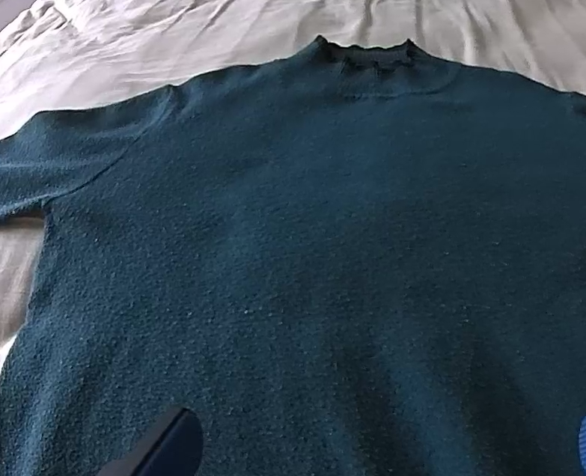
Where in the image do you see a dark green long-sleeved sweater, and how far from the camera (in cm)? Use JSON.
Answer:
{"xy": [373, 236], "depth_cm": 28.3}

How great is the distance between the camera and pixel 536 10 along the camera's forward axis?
0.53 m

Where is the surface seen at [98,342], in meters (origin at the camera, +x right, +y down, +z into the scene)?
(-0.122, 0.060, 0.260)

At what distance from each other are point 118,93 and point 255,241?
11.30 inches

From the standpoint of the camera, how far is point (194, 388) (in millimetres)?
234

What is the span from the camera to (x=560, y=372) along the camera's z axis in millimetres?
207

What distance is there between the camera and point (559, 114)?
34.0 centimetres

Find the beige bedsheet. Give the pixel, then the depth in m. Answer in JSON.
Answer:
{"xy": [538, 4], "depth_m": 0.538}

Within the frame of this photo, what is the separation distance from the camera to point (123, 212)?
32.8 cm

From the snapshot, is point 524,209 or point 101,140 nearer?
point 524,209

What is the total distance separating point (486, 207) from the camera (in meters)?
0.28

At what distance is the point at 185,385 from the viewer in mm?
236

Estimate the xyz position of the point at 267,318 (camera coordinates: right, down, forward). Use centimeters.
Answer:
(-1.5, 4.5, 25.6)

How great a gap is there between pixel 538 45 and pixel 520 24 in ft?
0.20

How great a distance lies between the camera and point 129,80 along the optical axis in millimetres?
478

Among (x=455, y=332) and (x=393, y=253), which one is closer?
(x=455, y=332)

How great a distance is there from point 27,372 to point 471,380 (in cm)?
26.8

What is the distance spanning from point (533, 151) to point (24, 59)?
708 mm

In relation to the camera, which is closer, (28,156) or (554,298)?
(554,298)
